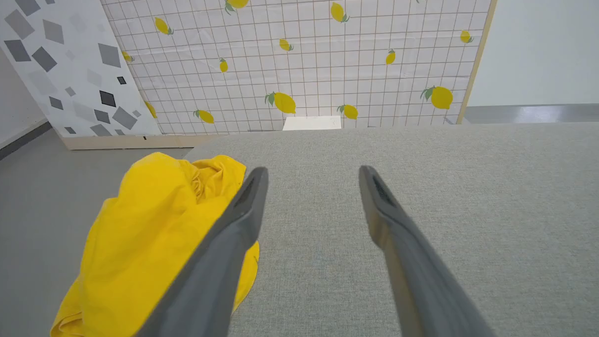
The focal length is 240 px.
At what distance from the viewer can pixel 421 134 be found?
0.41 m

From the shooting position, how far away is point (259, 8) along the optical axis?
748 mm

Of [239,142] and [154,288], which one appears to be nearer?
[154,288]

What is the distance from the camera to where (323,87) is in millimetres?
895

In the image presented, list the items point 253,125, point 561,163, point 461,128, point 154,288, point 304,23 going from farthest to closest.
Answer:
point 253,125, point 304,23, point 461,128, point 561,163, point 154,288

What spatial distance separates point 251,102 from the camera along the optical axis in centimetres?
96.3

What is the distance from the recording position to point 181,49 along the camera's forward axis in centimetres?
85.1

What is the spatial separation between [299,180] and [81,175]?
3.942 ft

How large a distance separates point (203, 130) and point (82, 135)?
63.4 cm

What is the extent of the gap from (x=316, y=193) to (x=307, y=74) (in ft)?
2.21

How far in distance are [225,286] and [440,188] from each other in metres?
0.30

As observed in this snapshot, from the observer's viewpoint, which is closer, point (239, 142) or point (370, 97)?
point (239, 142)

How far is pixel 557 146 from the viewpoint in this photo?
0.35m

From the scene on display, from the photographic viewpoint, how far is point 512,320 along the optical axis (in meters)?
0.18

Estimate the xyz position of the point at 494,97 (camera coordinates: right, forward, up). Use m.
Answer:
(0.873, 1.034, 0.321)

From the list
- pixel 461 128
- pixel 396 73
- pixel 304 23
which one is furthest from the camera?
pixel 396 73

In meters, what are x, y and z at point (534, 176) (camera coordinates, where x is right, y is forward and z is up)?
(0.303, 0.296, -0.011)

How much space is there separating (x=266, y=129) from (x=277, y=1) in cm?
47.5

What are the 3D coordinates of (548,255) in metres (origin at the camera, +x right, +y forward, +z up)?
(0.235, 0.217, -0.083)

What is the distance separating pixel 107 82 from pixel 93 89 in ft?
0.30

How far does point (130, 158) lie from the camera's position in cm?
112.0

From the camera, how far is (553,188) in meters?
0.28
